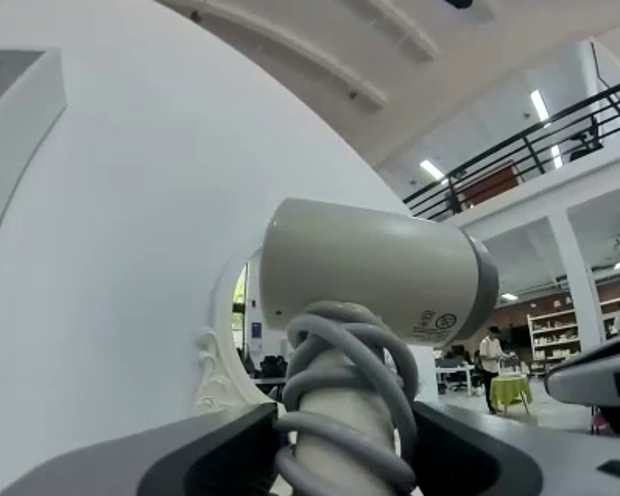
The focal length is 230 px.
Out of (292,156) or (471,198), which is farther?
(471,198)

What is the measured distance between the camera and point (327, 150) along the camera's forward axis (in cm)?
128.1

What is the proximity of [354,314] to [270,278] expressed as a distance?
0.143 ft

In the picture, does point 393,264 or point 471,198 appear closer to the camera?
point 393,264

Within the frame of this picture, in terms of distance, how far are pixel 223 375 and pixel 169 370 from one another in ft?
0.476

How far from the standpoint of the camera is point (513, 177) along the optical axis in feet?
8.182

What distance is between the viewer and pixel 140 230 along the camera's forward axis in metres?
0.633

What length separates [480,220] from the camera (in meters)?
2.660

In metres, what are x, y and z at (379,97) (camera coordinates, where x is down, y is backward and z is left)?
(-3.348, -4.722, -1.405)

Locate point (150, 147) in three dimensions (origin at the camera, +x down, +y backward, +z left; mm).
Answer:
(-357, -738, 548)

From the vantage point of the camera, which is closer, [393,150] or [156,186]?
[156,186]

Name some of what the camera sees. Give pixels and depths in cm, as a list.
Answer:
- hair dryer (374, 272): 10.9 cm

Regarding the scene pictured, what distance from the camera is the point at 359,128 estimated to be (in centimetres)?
551.1

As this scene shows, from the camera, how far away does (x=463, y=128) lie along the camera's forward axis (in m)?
4.321

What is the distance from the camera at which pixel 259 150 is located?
3.242ft

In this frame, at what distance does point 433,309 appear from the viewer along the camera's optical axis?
10.9cm

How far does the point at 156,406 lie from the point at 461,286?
2.305ft

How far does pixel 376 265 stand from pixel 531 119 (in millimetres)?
6606
